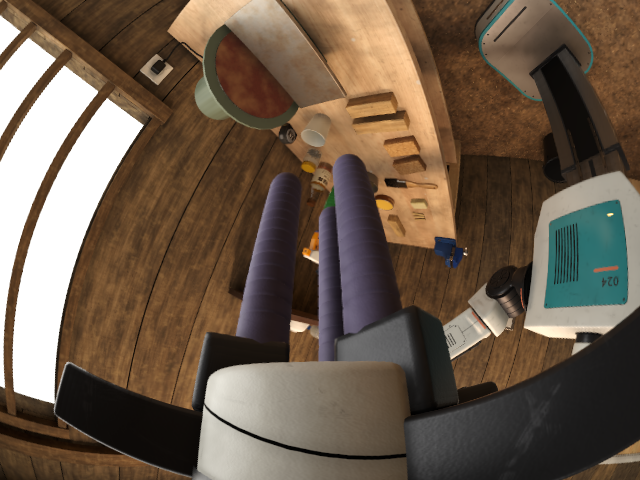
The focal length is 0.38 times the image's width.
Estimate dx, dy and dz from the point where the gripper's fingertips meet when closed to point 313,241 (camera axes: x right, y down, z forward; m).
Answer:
(-0.018, 0.035, 0.490)

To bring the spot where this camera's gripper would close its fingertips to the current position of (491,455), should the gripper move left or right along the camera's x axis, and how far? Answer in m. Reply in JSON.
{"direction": "right", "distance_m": 0.022}

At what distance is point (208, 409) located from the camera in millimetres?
40

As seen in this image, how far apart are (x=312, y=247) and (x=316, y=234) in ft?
0.12

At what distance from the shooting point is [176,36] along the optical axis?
504 mm

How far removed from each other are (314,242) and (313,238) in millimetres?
11

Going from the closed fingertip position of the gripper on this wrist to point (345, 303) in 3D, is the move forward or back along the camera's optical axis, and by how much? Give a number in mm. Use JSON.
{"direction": "back", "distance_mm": 71}

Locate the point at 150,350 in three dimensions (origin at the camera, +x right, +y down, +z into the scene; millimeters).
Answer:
(-563, 367, 624)

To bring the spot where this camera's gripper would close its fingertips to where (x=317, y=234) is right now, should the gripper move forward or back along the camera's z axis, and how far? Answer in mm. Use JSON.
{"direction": "forward", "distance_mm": 493}

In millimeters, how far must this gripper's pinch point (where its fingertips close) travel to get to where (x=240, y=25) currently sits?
457

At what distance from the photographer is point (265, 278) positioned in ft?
0.26

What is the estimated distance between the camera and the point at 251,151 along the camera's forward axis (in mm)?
871

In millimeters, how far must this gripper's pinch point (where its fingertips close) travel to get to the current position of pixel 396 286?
86

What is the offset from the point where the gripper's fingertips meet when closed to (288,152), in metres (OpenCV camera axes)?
(-0.139, -0.352, 0.887)

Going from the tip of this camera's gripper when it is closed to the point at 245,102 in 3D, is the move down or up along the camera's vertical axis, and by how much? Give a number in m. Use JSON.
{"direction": "up", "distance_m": 0.243}

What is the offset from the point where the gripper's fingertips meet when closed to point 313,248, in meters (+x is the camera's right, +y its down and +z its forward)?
(-0.018, 0.053, 0.488)

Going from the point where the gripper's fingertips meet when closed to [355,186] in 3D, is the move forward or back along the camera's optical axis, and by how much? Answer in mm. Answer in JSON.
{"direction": "back", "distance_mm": 42}

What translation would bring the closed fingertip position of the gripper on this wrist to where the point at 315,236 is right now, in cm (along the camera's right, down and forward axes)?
(-1.3, 2.2, 49.2)

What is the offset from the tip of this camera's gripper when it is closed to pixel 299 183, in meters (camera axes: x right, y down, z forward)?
(-0.012, 0.002, -0.013)
